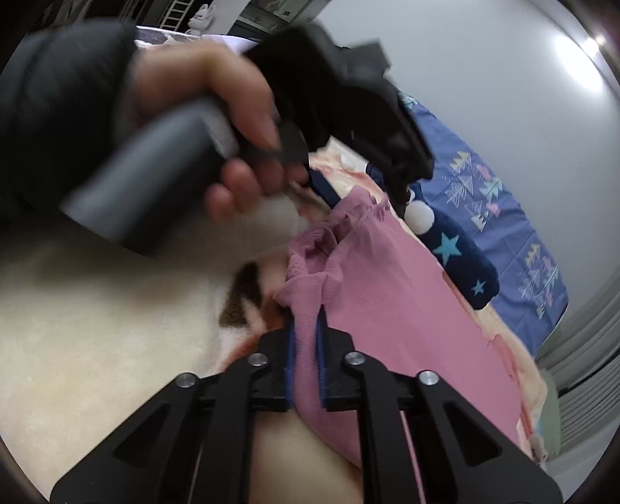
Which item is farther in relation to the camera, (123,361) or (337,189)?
(337,189)

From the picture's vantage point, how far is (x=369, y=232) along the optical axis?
213 millimetres

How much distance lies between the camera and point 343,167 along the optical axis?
34.5 centimetres

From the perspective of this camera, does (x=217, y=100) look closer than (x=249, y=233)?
Yes

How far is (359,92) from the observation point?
0.294 feet

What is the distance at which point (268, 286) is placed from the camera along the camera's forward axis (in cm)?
13.7

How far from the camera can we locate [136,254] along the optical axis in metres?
0.103

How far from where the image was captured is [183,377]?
0.068 metres

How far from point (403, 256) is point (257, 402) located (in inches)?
8.85

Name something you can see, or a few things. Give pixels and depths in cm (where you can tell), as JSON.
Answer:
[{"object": "pink garment", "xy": [391, 295], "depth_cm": 18.8}, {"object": "cream blanket", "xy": [96, 330]}]

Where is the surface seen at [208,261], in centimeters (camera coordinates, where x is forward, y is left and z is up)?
(12.9, 5.7, -0.6)

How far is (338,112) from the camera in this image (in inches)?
4.19

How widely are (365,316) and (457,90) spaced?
1.385m

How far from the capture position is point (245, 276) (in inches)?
5.35

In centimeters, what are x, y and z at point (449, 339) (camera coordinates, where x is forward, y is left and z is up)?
(20.8, -15.0, -9.2)

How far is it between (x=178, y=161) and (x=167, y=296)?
6.8cm

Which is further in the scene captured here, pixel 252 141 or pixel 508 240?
pixel 508 240

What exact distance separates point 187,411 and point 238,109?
10.5 cm
